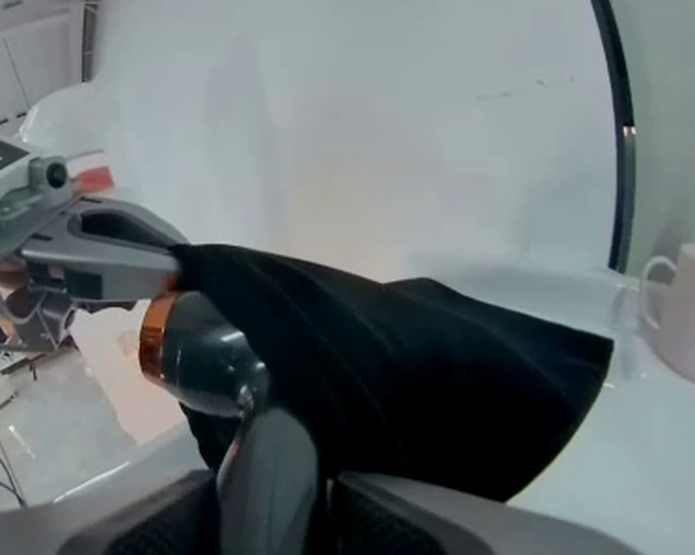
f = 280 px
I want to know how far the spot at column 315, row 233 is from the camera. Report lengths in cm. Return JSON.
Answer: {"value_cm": 58.5}
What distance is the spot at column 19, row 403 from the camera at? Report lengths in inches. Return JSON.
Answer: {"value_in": 49.7}
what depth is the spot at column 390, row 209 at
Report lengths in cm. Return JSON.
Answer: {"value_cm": 45.5}
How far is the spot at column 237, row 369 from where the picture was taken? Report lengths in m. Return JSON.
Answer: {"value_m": 0.103}
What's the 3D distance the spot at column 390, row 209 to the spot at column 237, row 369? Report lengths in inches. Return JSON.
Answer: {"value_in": 15.6}
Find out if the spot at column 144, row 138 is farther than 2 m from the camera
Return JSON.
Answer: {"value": false}
